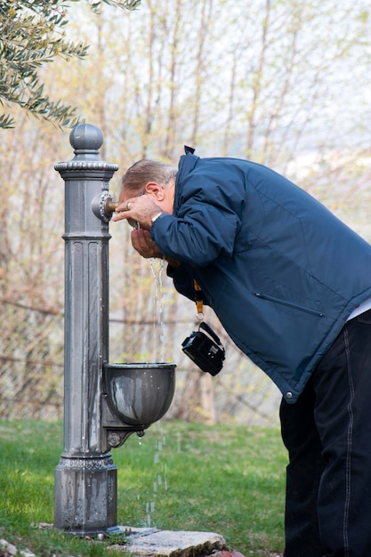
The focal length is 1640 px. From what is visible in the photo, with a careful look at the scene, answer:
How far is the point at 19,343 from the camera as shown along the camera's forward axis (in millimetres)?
18500

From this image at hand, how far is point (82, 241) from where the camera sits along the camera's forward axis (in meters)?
6.45

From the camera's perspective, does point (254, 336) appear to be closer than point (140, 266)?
Yes

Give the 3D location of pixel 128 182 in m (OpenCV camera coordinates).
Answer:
(-0.21, -0.36, 6.09)

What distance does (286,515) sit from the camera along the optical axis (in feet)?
21.3

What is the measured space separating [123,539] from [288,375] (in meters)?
1.15

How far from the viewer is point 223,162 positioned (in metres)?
5.93

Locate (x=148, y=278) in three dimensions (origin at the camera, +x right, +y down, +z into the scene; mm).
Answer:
(-429, -5, 18859)

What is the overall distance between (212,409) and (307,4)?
4894 mm

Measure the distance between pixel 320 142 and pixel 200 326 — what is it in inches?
543

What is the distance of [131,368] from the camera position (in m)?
6.22

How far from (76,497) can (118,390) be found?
0.46 meters

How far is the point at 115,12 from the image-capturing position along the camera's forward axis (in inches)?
749

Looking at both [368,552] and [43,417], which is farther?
[43,417]

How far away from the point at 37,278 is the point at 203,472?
26.4 feet

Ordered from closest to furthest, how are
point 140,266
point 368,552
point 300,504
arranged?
point 368,552
point 300,504
point 140,266

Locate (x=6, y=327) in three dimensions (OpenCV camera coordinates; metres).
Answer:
(-2.00, 0.55, 18.33)

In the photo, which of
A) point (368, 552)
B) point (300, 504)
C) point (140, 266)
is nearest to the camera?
point (368, 552)

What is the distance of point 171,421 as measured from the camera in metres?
18.8

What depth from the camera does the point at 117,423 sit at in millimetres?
6398

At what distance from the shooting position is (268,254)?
5633 millimetres

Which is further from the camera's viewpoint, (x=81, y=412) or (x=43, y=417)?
(x=43, y=417)

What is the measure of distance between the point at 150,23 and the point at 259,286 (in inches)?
538
